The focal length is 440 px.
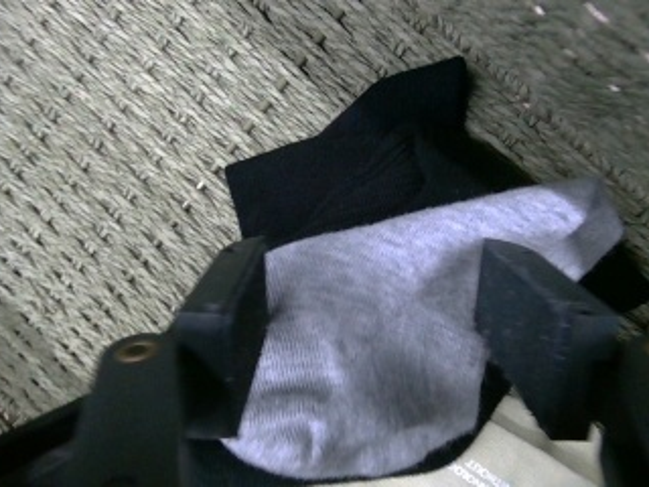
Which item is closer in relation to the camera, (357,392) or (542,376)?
(542,376)

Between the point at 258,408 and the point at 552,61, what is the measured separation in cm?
11.1

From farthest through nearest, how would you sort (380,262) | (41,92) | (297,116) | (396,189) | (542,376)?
(41,92) > (297,116) > (396,189) > (380,262) > (542,376)

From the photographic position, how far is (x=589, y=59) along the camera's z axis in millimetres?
100

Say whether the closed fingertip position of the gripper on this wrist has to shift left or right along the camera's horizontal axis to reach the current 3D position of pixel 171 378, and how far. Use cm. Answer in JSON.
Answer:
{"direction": "left", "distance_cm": 3.3}

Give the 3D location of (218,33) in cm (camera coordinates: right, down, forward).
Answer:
(-4.1, -8.1, 17.0)

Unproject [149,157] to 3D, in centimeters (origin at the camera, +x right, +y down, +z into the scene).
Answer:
(-7.2, -3.5, 18.2)

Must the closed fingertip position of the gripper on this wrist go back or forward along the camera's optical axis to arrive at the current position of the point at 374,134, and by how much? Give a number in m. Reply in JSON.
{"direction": "forward", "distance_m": 0.034}

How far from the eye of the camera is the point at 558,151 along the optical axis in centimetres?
14.7

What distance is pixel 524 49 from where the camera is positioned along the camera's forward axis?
12.0 centimetres

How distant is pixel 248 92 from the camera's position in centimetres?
17.0

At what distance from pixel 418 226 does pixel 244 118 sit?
0.348 feet

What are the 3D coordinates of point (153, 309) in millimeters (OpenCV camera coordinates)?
(-73, 28, 189)

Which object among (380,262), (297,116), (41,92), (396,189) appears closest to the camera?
(380,262)

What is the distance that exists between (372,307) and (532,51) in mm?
83

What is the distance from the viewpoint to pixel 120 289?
0.19 metres

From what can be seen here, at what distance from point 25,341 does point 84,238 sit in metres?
0.06

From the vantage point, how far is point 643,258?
0.469 feet

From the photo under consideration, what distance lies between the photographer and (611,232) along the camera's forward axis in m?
0.11

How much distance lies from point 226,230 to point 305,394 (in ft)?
0.33

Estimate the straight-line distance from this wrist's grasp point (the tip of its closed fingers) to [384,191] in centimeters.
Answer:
3.6

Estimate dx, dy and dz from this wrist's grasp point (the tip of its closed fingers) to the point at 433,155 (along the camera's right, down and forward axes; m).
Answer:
(0.022, -0.033, 0.022)

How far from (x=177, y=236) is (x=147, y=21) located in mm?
87

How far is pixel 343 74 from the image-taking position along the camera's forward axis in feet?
0.53

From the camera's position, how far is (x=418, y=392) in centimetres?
10.1

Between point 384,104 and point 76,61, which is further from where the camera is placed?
point 76,61

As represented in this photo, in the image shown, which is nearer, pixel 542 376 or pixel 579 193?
pixel 542 376
